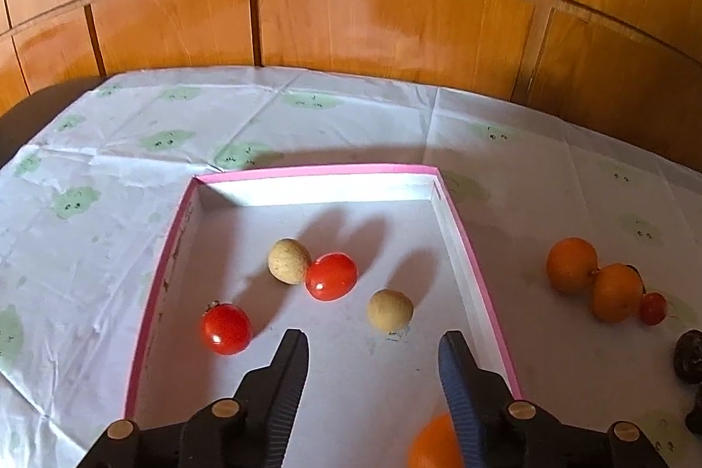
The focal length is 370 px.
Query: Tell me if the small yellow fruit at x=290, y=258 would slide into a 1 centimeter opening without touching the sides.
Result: No
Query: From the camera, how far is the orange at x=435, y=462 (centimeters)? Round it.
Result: 13 centimeters
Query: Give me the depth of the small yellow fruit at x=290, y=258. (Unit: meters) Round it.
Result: 0.21 meters
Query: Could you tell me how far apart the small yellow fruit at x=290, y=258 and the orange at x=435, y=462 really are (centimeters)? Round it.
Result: 13 centimeters
